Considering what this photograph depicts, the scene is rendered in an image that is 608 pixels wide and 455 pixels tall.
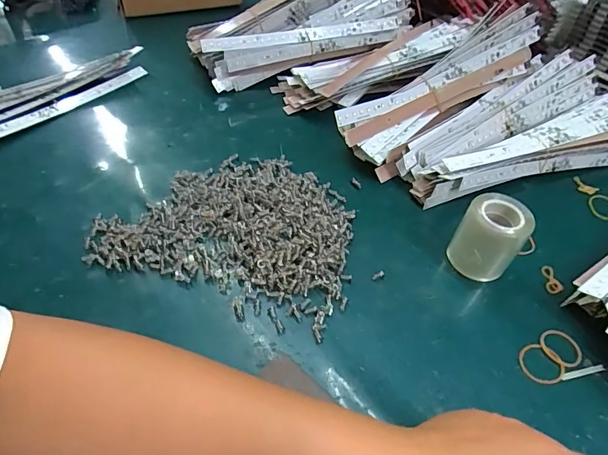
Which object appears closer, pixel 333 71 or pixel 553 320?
pixel 553 320

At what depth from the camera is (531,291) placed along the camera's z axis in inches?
15.66

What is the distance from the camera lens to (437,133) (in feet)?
1.583

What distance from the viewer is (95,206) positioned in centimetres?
42.5

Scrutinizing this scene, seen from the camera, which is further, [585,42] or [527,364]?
[585,42]

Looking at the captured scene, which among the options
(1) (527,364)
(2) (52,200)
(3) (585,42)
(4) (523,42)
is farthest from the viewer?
(3) (585,42)

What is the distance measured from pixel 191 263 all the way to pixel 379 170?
0.234 meters

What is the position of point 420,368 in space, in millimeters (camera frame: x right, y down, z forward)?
(90, 110, 337)

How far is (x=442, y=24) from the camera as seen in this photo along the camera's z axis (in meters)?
0.617

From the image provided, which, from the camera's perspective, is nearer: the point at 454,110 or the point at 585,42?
the point at 454,110

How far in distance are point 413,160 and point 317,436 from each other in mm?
336

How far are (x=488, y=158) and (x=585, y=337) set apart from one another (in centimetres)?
19.0

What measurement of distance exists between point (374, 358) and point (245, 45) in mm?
447

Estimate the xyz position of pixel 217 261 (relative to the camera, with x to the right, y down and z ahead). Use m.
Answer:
(-0.080, 0.031, 0.384)

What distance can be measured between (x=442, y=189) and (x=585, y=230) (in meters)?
0.162

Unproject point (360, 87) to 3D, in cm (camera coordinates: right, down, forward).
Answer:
(7.5, -18.9, 56.7)

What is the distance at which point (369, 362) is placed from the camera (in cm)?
33.3

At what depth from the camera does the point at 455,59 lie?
20.10 inches

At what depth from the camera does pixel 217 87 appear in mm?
576

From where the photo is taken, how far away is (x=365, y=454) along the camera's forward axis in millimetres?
199

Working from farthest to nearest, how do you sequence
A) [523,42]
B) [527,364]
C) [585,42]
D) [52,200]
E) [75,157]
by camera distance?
[585,42] → [523,42] → [75,157] → [52,200] → [527,364]

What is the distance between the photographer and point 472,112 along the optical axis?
0.511 m

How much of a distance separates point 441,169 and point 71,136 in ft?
1.428
